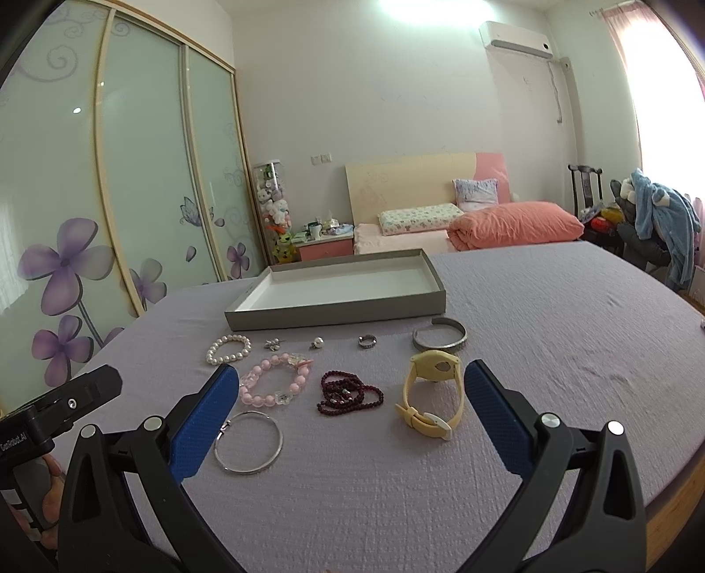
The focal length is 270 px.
Question: Guess how far the spot at pixel (x=461, y=147) is from the lens.
Answer: Approximately 2.07 m.

Question: What is the depth value of the shallow grey cardboard tray at (x=309, y=315)?
Answer: About 0.36 m from the camera.

Question: which is nearer, the spot at pixel (x=517, y=317) or the yellow plastic watch at (x=430, y=397)
Answer: The nearer one is the yellow plastic watch at (x=430, y=397).

